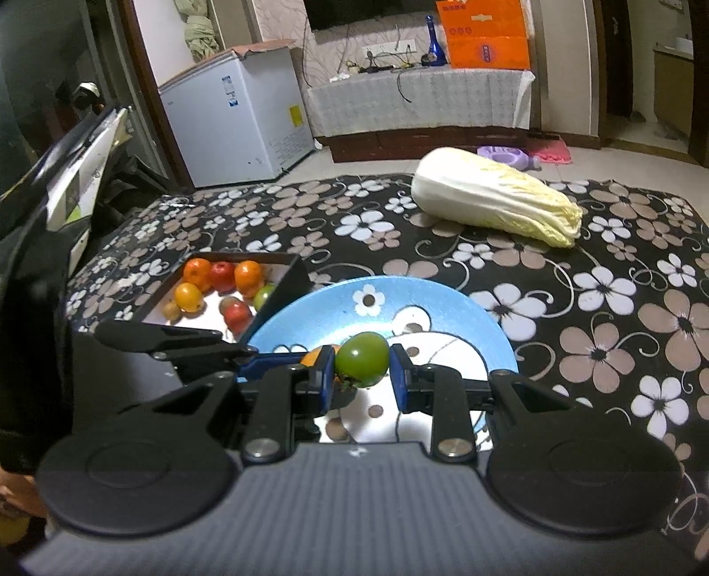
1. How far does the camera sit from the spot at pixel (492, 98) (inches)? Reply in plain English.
From where the picture was taken, the spot at pixel (492, 98) is about 53.9 inches away.
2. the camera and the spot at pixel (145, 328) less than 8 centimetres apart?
No.
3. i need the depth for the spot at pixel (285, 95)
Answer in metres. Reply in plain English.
In this image, the depth of the spot at pixel (285, 95) is roughly 1.897 metres.
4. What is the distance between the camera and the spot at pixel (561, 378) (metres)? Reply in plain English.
Seen from the camera, the spot at pixel (561, 378) lies at a depth of 0.205 metres.
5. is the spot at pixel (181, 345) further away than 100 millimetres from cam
Yes.
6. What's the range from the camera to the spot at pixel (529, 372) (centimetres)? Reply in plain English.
In this image, the depth of the spot at pixel (529, 372) is roughly 21.8 centimetres.
